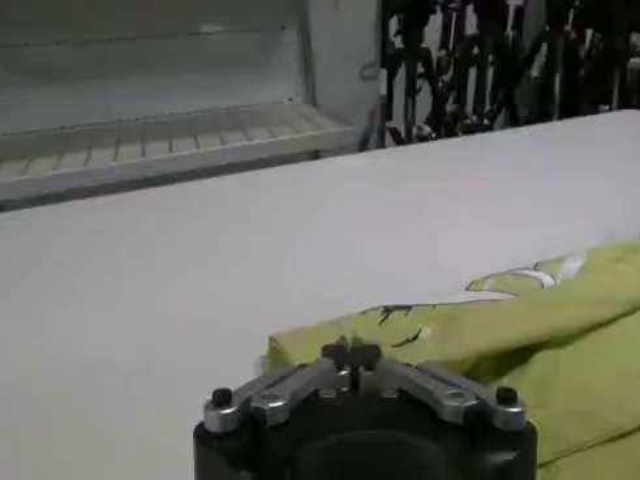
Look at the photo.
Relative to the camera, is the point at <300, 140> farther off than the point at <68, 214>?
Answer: Yes.
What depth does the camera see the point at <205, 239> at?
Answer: Roughly 44.5 cm.
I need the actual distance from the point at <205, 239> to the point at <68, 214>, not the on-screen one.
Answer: Roughly 19.8 cm.
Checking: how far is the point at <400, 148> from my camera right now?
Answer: Roughly 67.8 cm.
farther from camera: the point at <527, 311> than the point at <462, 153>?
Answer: No.
